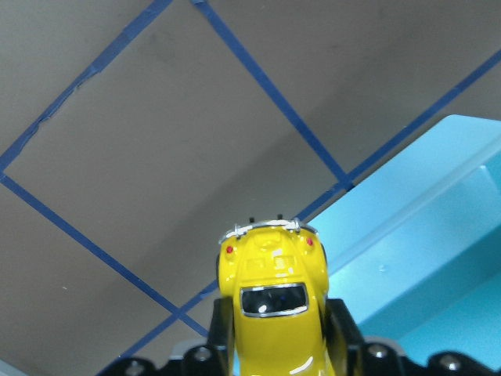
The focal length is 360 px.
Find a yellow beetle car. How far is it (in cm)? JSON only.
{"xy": [272, 269], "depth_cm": 14.1}
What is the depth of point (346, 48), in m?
0.33
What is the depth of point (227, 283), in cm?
14.7
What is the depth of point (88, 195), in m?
0.36
